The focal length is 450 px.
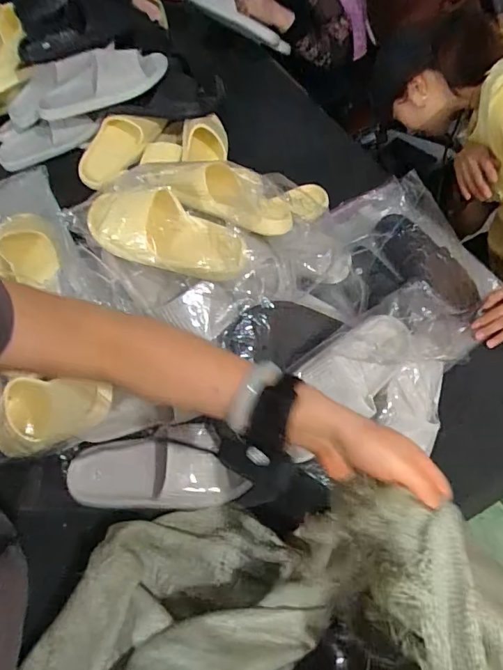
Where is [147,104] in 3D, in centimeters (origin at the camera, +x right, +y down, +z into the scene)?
(-22.8, -50.5, 98.9)

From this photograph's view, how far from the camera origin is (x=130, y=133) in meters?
1.027

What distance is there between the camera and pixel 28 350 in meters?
0.347

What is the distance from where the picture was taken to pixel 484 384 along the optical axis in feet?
2.578

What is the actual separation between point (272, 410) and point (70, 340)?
178 millimetres

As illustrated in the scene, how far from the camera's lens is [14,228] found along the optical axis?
2.952ft

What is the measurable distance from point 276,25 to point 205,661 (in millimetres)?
1406

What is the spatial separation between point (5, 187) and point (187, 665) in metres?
0.984

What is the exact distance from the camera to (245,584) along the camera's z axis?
1.991 ft

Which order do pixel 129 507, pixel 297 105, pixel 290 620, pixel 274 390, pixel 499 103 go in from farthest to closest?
pixel 297 105
pixel 499 103
pixel 129 507
pixel 290 620
pixel 274 390

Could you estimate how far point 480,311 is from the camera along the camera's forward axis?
81.2cm

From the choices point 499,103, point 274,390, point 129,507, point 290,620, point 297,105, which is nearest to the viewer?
point 274,390

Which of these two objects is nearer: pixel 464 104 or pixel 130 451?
pixel 130 451

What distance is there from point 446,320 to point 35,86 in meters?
1.008

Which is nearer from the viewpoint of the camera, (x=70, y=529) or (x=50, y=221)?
(x=70, y=529)

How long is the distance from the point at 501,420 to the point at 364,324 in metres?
0.303

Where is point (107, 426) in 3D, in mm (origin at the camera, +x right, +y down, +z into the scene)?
(-216, 137, 676)

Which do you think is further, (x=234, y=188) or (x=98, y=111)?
(x=98, y=111)

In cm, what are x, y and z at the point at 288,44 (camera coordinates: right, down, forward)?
(10.0, -79.5, 123.6)

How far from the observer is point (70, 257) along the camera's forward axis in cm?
90.2

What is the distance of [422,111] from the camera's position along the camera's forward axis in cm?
99.5

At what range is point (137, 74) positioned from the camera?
0.970m

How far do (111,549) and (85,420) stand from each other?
0.544 feet
